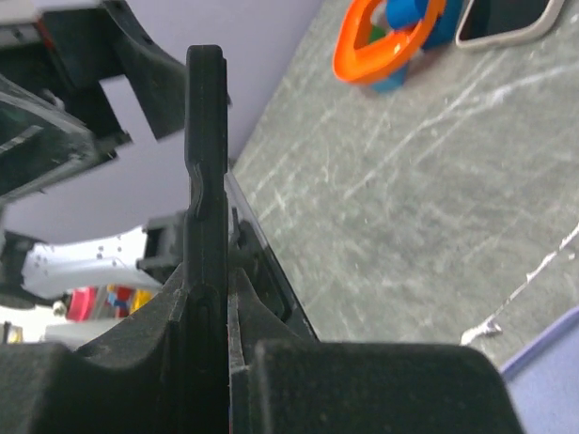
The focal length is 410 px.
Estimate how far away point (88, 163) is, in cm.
17.9
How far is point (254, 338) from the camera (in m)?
0.081
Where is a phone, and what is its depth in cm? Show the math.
Pixel: (502, 23)
Edges: (459, 24), (553, 24)
Span in pixels = 553 - 459 = 94 px
Real span ≈ 7.4 cm
Distance = focal length * real span / span in pixels = 410 * 7.4 / 94 = 32.3 cm
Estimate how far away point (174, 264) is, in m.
0.447
